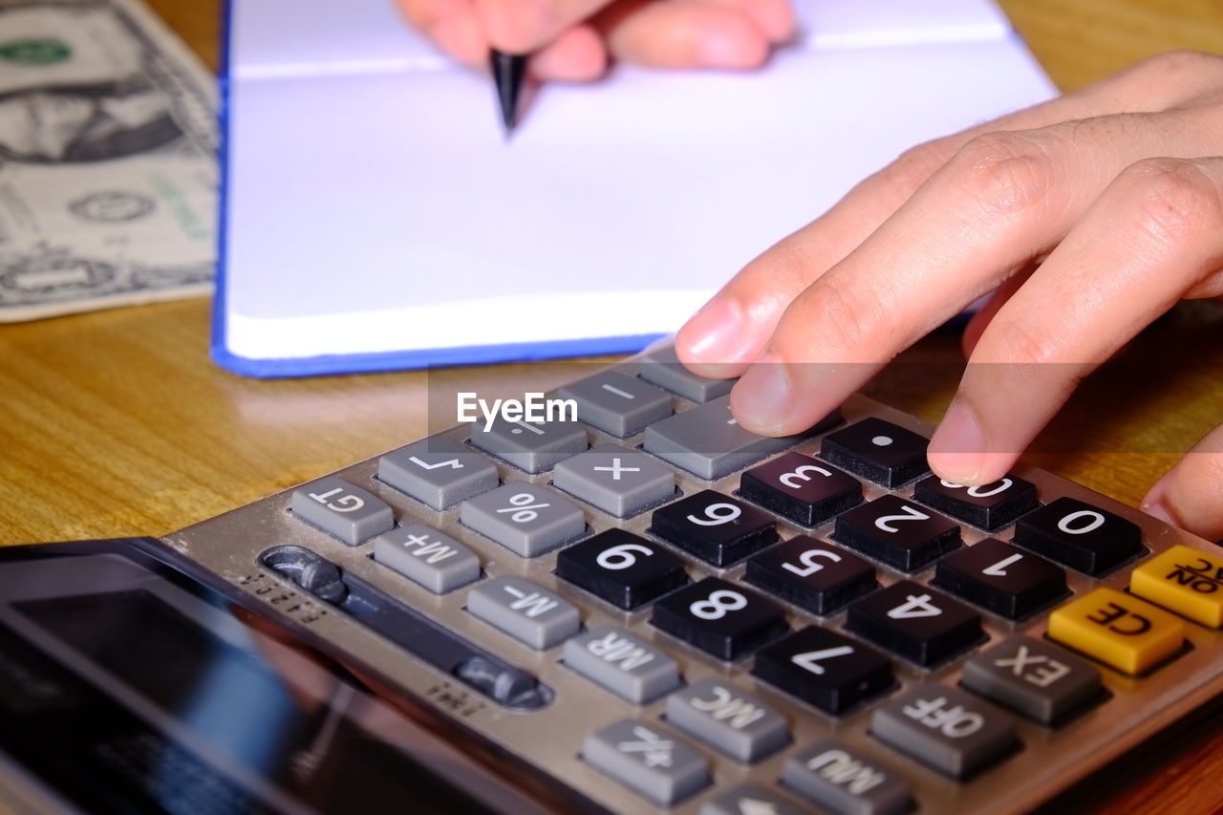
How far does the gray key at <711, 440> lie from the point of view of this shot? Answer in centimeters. approximately 40.1cm
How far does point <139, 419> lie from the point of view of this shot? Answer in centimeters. approximately 45.4cm
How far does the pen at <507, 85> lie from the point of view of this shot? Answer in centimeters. approximately 57.0cm
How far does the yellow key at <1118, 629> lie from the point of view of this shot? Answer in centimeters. approximately 34.5cm
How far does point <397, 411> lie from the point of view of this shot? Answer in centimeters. approximately 45.6cm
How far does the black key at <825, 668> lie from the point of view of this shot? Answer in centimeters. approximately 33.8cm
